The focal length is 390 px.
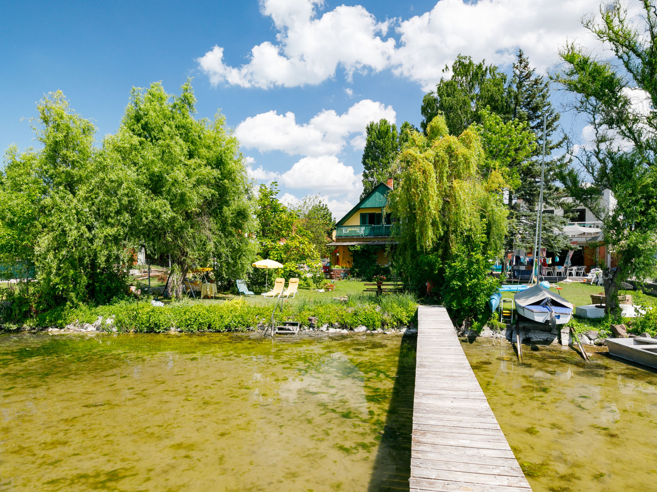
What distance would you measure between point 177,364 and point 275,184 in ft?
47.3

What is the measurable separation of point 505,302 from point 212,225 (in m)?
13.0

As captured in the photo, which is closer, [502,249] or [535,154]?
[502,249]

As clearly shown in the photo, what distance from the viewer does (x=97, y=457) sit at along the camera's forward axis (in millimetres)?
6463

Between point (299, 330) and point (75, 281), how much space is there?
8919 mm

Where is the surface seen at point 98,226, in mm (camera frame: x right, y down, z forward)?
(-8619, -748, 15207)

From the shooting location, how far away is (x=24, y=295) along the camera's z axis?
52.7 feet

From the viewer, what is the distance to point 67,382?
998 centimetres

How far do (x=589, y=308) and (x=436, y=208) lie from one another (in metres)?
6.51

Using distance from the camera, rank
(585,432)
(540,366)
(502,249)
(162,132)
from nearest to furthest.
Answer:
(585,432), (540,366), (502,249), (162,132)

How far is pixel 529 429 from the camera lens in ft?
22.3

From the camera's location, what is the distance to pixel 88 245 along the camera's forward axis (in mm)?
14993

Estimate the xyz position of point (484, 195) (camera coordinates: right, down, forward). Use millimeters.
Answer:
(6299, -2032, 15309)

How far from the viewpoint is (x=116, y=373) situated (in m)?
10.5

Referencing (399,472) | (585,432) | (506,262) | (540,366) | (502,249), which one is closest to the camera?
(399,472)

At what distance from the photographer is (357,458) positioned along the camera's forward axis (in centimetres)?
613

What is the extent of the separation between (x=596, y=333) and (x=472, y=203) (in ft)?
19.8

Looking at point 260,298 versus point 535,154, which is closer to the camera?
point 260,298

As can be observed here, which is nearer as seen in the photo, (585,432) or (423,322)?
(585,432)

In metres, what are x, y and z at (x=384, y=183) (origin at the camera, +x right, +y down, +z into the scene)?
(4.43, -4.92, 30.28)

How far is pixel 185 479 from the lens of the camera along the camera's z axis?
578 cm

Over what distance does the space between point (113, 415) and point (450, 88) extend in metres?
26.6

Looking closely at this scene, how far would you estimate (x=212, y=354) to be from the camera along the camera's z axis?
12.2 meters
